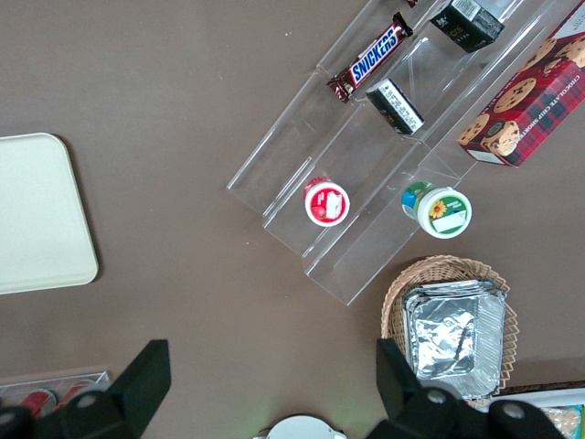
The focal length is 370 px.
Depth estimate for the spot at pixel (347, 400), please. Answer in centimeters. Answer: The range from the camera to the spot at pixel (347, 400) is 69.6 centimeters.
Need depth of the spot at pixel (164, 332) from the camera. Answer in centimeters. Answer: The spot at pixel (164, 332) appears at a camera distance of 65.9 centimeters.
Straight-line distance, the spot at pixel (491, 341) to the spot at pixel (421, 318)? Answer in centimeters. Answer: The spot at pixel (421, 318) lies at a distance from the spot at pixel (491, 341) of about 12.9 centimeters.
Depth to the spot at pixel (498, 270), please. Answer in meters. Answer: The camera sees the spot at pixel (498, 270) at a depth of 0.642 meters.
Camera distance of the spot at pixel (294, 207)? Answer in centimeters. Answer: Relative to the camera, the spot at pixel (294, 207) sits at a depth of 58.3 centimeters.
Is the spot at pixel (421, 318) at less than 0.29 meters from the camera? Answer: Nope.
